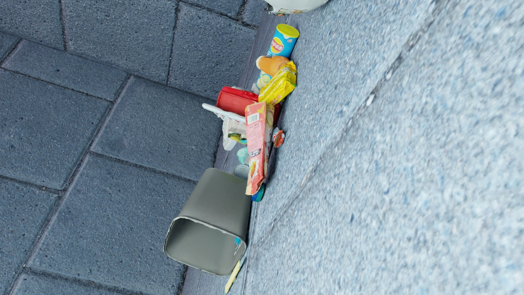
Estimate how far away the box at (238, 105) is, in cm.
104.9
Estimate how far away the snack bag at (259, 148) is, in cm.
89.3
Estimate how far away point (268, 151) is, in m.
1.03
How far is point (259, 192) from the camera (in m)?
0.92
